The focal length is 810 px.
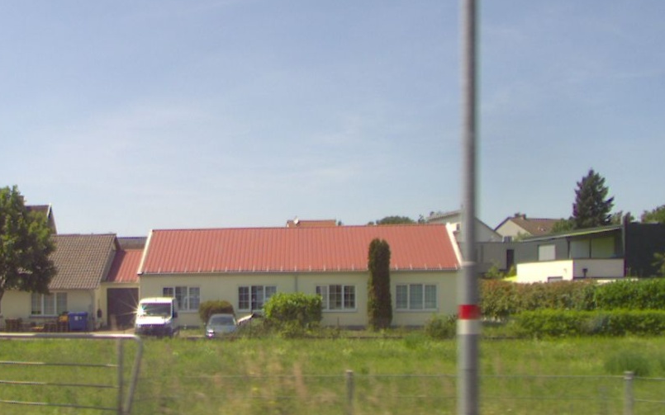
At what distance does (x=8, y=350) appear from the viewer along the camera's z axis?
3203 centimetres

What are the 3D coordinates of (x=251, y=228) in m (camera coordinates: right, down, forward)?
(-5.82, 1.34, 58.48)

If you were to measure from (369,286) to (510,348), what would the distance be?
1591 cm

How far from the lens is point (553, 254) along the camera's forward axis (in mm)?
74473

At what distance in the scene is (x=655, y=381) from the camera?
22322 millimetres

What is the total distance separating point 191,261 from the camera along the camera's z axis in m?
53.9

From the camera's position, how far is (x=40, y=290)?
4190cm

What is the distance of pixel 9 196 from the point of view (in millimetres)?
42397

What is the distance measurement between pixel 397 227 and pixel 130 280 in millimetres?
18784

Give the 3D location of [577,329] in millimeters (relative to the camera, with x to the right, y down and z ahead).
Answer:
(11093, 5619, 40770)

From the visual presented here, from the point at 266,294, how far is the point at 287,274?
186 cm

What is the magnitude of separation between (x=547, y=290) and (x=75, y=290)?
30983 millimetres

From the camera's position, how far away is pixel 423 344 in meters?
35.1

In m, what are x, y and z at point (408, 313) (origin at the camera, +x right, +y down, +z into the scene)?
(4.63, 6.51, 53.33)

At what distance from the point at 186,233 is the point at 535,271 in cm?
2856

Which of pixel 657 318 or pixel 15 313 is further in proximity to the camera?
pixel 15 313

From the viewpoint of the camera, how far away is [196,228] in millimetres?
58384

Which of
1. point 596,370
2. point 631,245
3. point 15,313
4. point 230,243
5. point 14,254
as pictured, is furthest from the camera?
point 631,245

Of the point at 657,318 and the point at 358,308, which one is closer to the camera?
the point at 657,318

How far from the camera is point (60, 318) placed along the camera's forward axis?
50.8 meters

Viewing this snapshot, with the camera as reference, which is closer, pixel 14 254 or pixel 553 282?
pixel 14 254

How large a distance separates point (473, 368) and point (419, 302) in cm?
2645

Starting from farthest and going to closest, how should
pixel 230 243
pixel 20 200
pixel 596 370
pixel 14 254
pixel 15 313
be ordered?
pixel 230 243
pixel 15 313
pixel 20 200
pixel 14 254
pixel 596 370
